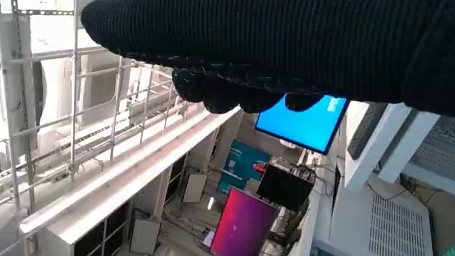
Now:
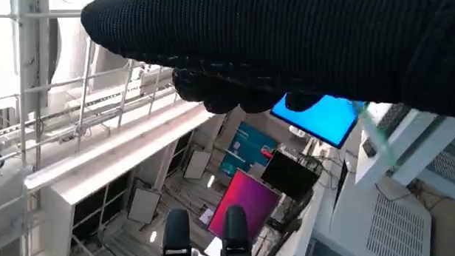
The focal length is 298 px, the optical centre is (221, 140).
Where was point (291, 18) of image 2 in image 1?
on the gripper
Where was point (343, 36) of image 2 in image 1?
on the gripper
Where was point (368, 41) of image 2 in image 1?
on the gripper
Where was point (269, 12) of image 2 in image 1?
on the gripper
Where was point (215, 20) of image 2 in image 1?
on the gripper
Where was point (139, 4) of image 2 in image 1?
on the gripper
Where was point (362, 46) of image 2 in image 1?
on the gripper
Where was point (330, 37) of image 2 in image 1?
on the gripper
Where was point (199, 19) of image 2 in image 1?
on the gripper
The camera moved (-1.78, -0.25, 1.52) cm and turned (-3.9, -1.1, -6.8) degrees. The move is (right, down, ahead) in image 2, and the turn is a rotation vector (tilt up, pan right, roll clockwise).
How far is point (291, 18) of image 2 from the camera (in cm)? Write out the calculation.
Same point in image 1: it moves with the camera, so can't triangulate
Depth ≈ 5.9 cm
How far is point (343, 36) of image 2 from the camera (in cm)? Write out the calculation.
Same point in image 1: it moves with the camera, so can't triangulate
Depth ≈ 5.7 cm
